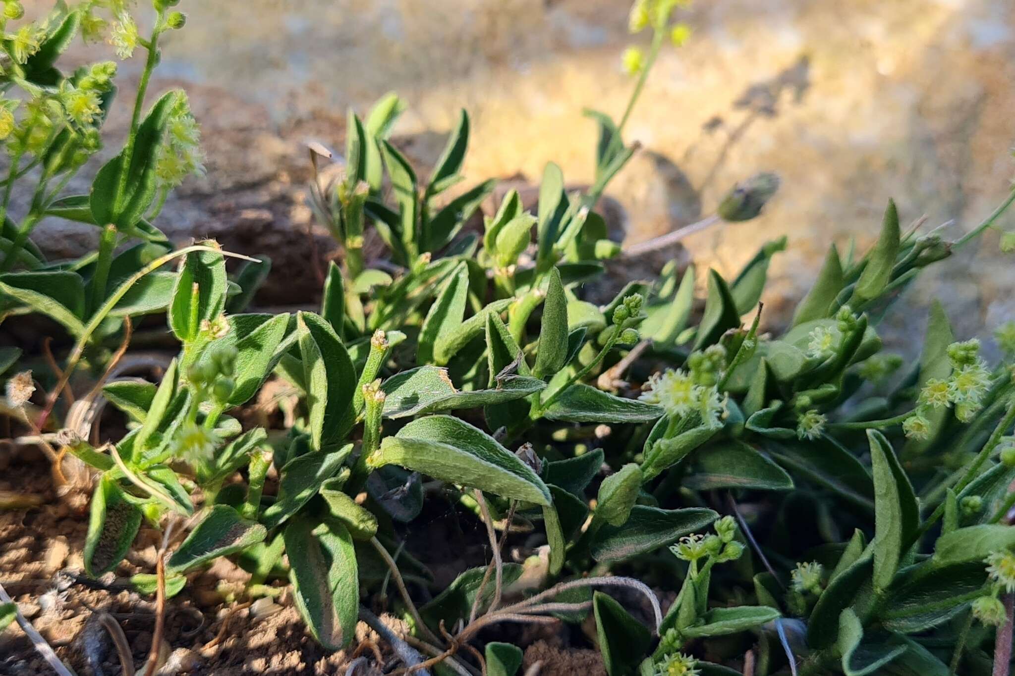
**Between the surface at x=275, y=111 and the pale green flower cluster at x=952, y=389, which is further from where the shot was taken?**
The surface at x=275, y=111

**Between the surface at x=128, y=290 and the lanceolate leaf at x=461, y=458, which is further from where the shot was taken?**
The surface at x=128, y=290

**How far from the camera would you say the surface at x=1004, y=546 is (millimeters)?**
About 151 millimeters

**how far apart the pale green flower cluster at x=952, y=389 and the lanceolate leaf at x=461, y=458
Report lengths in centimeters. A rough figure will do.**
About 8 centimeters

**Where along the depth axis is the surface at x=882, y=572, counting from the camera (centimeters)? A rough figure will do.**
About 17 centimeters

